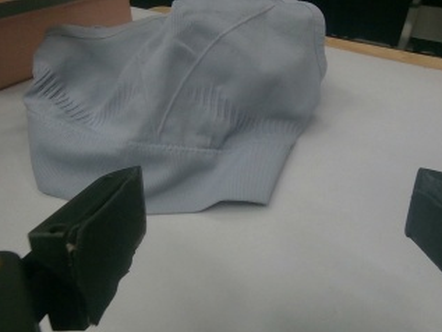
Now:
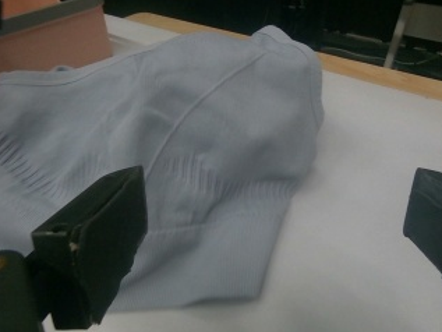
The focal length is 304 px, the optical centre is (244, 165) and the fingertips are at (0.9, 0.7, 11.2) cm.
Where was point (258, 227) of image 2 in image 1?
[267, 156]
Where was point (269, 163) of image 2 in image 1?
[279, 100]
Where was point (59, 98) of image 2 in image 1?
[97, 48]
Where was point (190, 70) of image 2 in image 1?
[212, 12]
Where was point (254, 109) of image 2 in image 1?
[265, 49]
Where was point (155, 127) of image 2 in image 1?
[182, 58]
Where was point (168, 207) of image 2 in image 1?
[190, 129]
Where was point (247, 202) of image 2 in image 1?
[258, 134]
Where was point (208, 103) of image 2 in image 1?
[227, 40]
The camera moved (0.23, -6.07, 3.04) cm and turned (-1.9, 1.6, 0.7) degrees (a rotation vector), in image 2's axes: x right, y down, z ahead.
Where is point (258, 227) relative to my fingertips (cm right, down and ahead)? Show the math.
In image 1: (267, 156)
Lens distortion: small
Without the rotation = (267, 156) rotated by (1.9, -1.6, -0.7) degrees = (258, 146)
Shift in y = 146 - 227 = -81 px
Pixels from centre = 146 - 165 = -19 px
Depth = (focal length * move down - pixels from centre * move ahead) / shift = (304 * (-6.07) - (-19) * 3.04) / (-81) = (-1845.28 - (-57.76)) / (-81) = -1787.52 / (-81) = 22.1 cm
Right of the camera = (x - centre x) * depth / focal length = (258 - 244) * 22.1 / 304 = 1.0 cm
Down from the camera = (y - centre y) * depth / focal length = (227 - 165) * 22.1 / 304 = 4.5 cm
From the fingertips = (right, down, depth) - fingertips = (1.0, 4.5, 22.1) - (0.9, 0.7, 11.2) = (0.1, 3.8, 10.9) cm
Is that point where the fingertips would close? no
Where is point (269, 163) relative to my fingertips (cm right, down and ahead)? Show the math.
In image 1: (279, 100)
Lens distortion: small
Without the rotation = (279, 100) rotated by (1.9, -1.6, -0.7) degrees = (270, 89)
Shift in y = 89 - 163 = -74 px
Pixels from centre = 89 - 165 = -76 px
Depth = (focal length * move down - pixels from centre * move ahead) / shift = (304 * (-6.07) - (-76) * 3.04) / (-74) = (-1845.28 - (-231.04)) / (-74) = -1614.24 / (-74) = 21.8 cm
Right of the camera = (x - centre x) * depth / focal length = (269 - 244) * 21.8 / 304 = 1.8 cm
Down from the camera = (y - centre y) * depth / focal length = (163 - 165) * 21.8 / 304 = -0.1 cm
From the fingertips = (right, down, depth) - fingertips = (1.8, -0.1, 21.8) - (0.9, 0.7, 11.2) = (0.9, -0.8, 10.6) cm
Is that point where the fingertips would close? no
